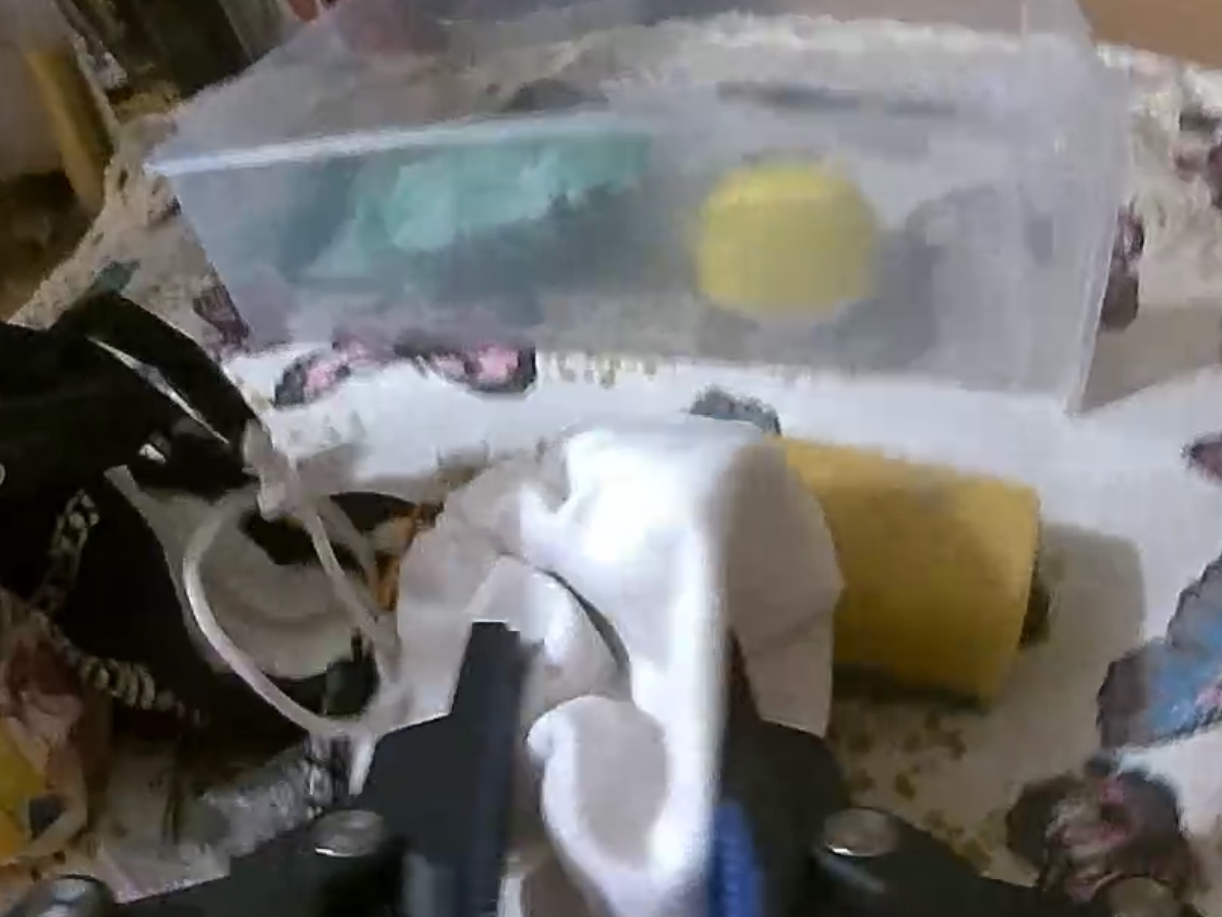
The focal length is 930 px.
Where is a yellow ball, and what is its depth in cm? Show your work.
Location: (788, 229)
Opposite edges: (699, 235), (877, 244)
Size in pixels = √((877 - 699)² + (244 - 235)²) = 178 px
Real size ≈ 4.1 cm
Distance from the camera = focal length · real size / size in pixels = 930 · 4.1 / 178 = 21.4 cm
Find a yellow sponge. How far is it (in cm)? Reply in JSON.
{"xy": [932, 550], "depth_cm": 14.8}
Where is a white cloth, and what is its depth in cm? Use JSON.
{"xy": [620, 550], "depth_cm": 11.3}
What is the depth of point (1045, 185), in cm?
17.1
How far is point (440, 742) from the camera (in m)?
0.093
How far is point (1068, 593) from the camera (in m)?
0.170
